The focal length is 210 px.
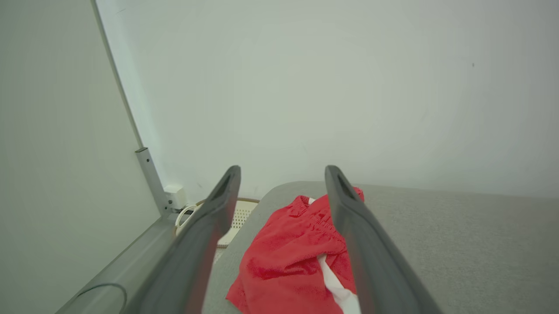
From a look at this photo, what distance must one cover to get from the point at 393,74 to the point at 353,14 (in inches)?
6.51

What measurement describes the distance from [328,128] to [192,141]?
46.4 centimetres

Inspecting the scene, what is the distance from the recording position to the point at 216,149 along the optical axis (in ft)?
2.350

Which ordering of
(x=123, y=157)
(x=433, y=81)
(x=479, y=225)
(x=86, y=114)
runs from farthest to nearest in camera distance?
1. (x=123, y=157)
2. (x=86, y=114)
3. (x=433, y=81)
4. (x=479, y=225)

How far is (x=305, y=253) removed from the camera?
0.241m

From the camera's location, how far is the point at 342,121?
22.08 inches

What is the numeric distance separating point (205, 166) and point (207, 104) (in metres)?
0.224

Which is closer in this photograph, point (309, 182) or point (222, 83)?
point (309, 182)

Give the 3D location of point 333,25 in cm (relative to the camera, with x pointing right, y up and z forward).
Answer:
(13.0, 29.8, 49.6)

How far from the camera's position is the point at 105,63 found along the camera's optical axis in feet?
2.029

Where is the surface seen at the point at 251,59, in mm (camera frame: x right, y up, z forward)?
(-73, 253, 581)

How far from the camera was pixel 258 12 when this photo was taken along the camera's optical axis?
1.759 feet

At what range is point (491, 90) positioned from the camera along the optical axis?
43.7 centimetres

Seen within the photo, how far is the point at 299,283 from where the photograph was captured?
8.51 inches

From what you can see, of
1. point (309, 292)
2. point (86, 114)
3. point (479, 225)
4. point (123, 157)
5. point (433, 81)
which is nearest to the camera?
point (309, 292)

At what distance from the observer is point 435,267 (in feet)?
0.789

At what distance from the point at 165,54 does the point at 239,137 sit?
13.77 inches

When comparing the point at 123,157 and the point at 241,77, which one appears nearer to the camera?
the point at 241,77

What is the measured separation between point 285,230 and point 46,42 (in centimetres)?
71.6

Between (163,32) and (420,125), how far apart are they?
768 mm

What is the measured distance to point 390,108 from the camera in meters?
0.516

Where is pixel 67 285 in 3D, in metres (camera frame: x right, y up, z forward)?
(-0.562, -0.358, 0.527)

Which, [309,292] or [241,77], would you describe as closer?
[309,292]
